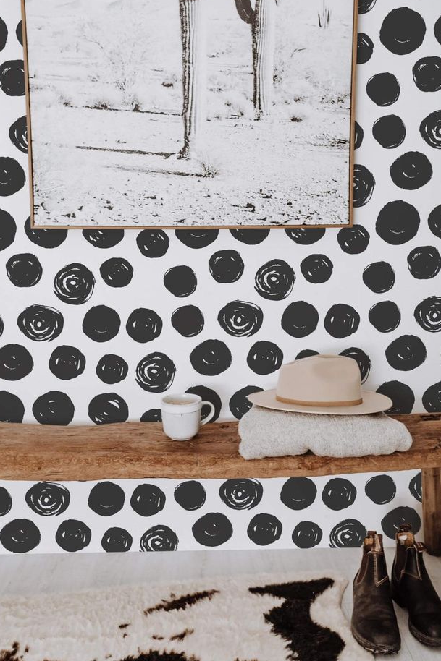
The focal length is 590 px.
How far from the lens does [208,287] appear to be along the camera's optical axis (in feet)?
6.42

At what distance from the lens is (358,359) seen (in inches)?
79.1

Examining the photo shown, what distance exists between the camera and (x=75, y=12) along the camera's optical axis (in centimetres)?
176

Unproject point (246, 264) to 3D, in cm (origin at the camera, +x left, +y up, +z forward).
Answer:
(-9, 22, 195)

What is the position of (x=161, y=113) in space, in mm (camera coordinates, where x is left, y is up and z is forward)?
(183, 677, 1827)

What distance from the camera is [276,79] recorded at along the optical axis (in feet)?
5.97

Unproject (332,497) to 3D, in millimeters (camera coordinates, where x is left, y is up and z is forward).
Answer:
(-391, -580, 2083)

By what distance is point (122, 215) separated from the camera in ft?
6.13

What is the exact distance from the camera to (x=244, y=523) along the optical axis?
6.83 ft

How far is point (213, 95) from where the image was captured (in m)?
1.82

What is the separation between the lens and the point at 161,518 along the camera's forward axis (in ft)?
6.80

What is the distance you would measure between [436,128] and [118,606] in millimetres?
1777

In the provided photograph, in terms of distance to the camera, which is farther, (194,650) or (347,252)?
(347,252)

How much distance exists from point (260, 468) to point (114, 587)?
65 centimetres

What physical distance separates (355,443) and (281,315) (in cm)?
54

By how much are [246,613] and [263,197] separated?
4.07 feet

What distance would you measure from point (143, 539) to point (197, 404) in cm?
64

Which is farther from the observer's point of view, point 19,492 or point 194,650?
point 19,492

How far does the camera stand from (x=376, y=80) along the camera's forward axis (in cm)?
187

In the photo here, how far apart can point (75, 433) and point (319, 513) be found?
887mm

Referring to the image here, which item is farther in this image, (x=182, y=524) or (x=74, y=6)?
(x=182, y=524)
